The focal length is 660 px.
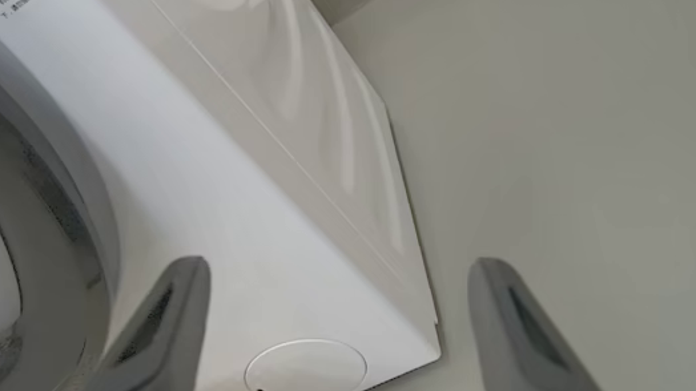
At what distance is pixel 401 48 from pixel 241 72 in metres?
0.557

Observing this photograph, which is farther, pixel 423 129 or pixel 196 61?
pixel 423 129

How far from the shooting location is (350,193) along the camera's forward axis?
570 mm

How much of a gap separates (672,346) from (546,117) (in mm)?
304

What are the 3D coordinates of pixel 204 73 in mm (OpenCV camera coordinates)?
(-94, -79, 422)

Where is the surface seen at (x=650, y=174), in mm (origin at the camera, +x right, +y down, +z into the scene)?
(279, -19, 619)

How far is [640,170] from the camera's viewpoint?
626mm

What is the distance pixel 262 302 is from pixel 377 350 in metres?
0.123

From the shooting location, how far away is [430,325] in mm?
599

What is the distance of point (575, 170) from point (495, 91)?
185 mm

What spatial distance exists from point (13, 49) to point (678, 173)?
1.797 feet

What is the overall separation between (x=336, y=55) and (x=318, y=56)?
73mm

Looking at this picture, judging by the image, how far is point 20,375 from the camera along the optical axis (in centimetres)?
49.6

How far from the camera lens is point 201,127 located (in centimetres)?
40.7

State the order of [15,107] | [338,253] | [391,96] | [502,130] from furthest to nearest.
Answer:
1. [391,96]
2. [502,130]
3. [338,253]
4. [15,107]

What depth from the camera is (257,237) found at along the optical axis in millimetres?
477

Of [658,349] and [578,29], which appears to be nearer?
[658,349]

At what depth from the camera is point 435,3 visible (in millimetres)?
1011

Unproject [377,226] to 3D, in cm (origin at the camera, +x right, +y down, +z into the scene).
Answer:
(2.6, 2.9, 59.7)

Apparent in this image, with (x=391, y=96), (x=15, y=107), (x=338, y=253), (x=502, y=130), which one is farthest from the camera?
(x=391, y=96)

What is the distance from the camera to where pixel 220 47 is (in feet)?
1.512

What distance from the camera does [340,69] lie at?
2.423 feet
